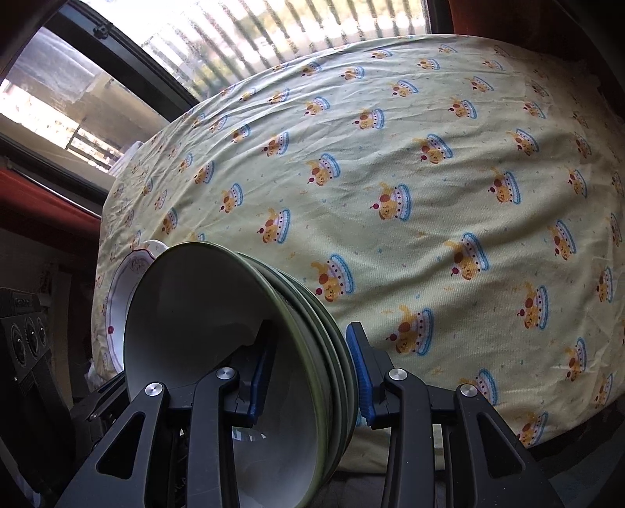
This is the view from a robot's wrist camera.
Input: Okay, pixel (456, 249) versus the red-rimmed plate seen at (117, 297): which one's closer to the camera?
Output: Going with pixel (456, 249).
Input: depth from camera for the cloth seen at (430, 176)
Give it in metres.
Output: About 0.192 m from the camera.
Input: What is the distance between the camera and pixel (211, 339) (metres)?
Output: Approximately 0.133 m.
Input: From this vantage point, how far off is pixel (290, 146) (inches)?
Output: Looks like 10.3 in.
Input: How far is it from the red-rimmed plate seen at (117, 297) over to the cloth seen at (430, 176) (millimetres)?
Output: Roughly 416 mm in a straight line.
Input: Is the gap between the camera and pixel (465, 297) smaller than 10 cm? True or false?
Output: False.
